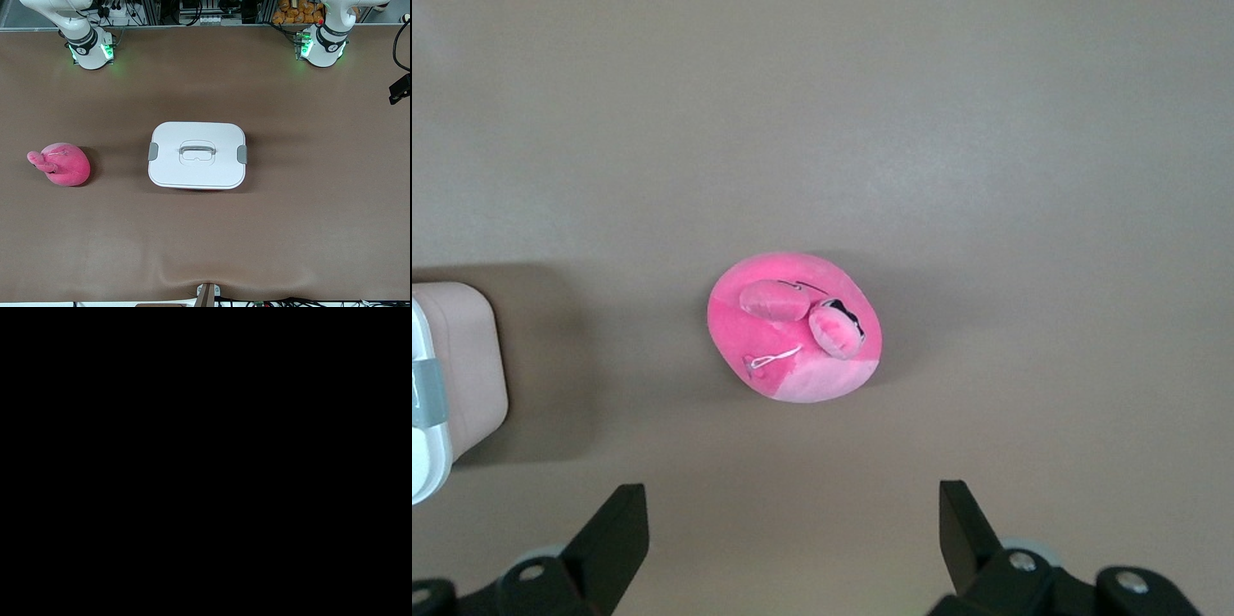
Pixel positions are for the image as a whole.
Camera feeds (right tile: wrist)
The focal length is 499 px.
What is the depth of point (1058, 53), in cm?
53.3
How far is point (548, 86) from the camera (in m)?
0.560
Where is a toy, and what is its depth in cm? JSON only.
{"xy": [795, 327], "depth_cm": 43.8}
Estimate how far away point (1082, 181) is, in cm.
55.5
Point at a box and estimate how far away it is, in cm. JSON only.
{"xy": [452, 372], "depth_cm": 47.1}
